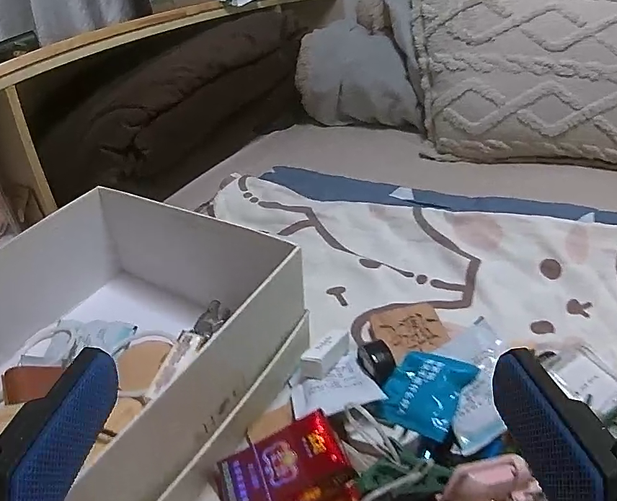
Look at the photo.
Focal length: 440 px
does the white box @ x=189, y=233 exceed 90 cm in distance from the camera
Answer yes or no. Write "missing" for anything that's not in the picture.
no
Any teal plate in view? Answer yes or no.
no
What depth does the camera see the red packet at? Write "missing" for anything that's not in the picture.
27.0 cm
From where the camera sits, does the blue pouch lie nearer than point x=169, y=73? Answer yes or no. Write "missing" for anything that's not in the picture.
yes
